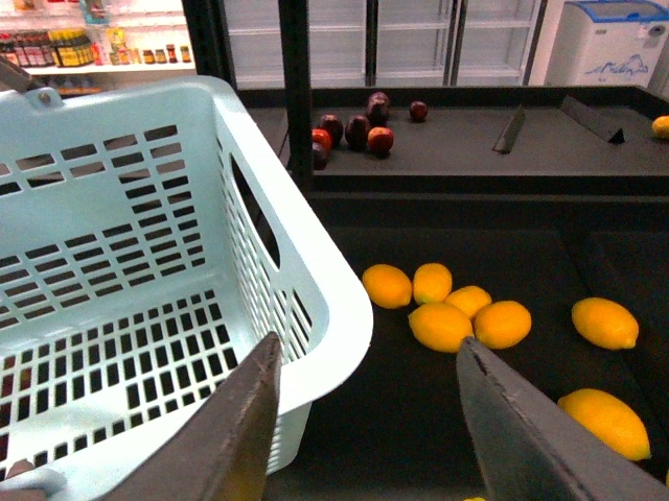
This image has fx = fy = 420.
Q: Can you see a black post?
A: Yes.
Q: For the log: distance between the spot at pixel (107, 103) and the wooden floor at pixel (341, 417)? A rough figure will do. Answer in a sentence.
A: I don't see the wooden floor anywhere in the frame.
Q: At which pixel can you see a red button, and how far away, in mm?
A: There isn't a red button in this view.
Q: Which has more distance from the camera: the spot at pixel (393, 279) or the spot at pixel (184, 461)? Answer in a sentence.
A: As for the spot at pixel (184, 461) and the spot at pixel (393, 279), the farther away is the spot at pixel (393, 279).
